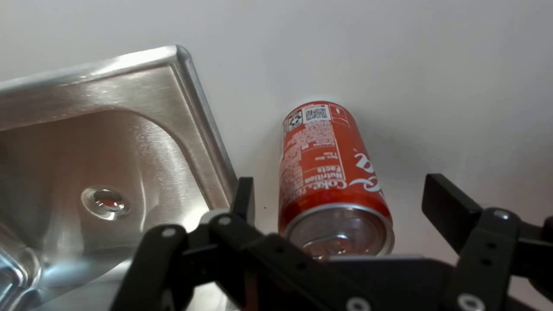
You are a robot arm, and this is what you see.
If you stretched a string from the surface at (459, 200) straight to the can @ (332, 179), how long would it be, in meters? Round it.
0.05
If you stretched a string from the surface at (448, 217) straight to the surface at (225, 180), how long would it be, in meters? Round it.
0.16
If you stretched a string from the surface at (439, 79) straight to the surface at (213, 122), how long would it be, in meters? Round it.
0.15
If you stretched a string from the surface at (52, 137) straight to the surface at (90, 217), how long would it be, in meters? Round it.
0.13
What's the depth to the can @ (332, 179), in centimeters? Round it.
15
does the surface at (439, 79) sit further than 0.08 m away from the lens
yes
